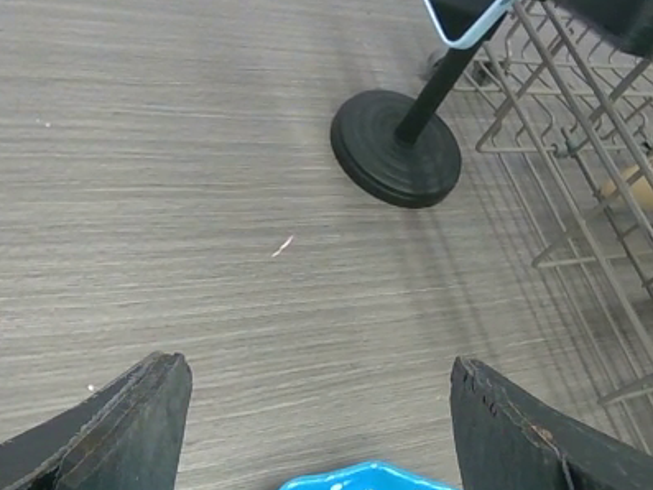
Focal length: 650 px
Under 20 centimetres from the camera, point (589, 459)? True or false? true
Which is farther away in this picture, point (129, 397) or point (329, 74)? point (329, 74)
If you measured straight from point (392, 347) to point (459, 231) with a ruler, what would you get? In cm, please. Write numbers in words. thirteen centimetres
